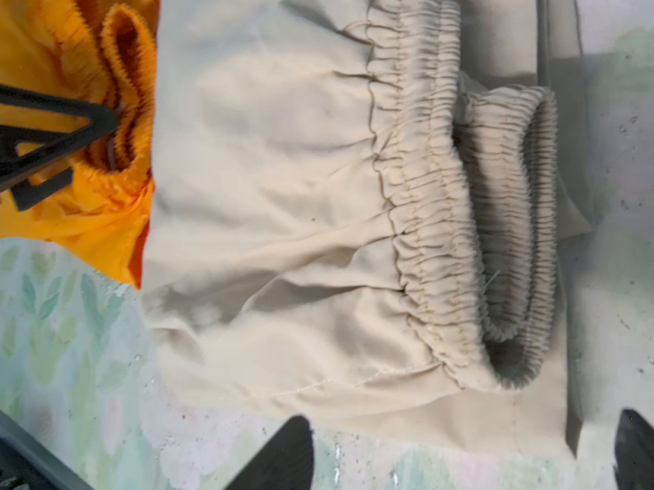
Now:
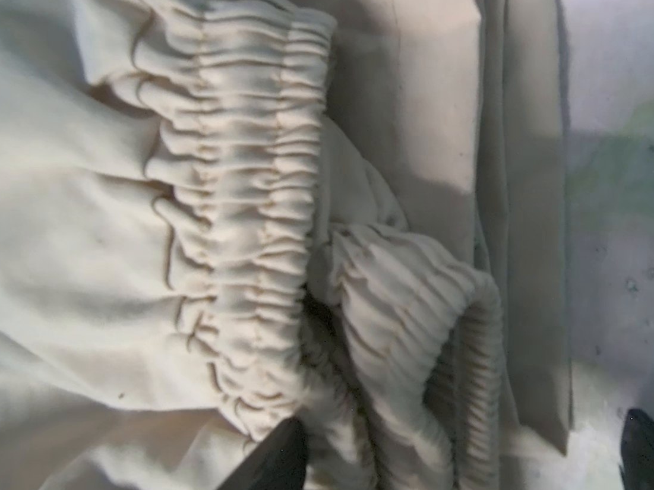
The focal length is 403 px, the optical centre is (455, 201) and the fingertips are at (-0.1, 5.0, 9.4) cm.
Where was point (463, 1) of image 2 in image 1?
out of view
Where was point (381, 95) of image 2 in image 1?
[480, 41]
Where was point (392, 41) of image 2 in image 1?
[486, 16]
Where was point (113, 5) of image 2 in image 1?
out of view
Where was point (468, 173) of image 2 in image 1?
[533, 68]
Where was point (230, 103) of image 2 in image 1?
[415, 31]
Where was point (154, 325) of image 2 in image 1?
[358, 150]
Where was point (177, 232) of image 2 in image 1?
[377, 99]
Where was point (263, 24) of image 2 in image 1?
out of view
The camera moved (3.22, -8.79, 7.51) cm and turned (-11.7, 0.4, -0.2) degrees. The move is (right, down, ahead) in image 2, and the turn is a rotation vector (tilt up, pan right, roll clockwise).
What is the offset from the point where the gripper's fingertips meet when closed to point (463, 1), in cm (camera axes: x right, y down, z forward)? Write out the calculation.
In image 1: out of view, so can't triangulate
Estimated depth: about 9.7 cm
Right of the camera: about 0.2 cm
Down from the camera: about -4.5 cm
Offset = (right, down, depth) - fingertips = (0.2, -4.5, 9.7) - (-0.1, 5.0, 9.4) = (0.3, -9.5, 0.3) cm
Is that point where the fingertips would close? no
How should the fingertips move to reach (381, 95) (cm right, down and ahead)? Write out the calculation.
In image 1: (480, 41)
Lens distortion: small, but non-square pixels can throw off triangulation
Estimated depth: about 11.0 cm
Right of the camera: about -2.0 cm
Down from the camera: about -2.7 cm
Offset = (right, down, depth) - fingertips = (-2.0, -2.7, 11.0) - (-0.1, 5.0, 9.4) = (-1.9, -7.7, 1.6) cm
Is that point where the fingertips would close? no
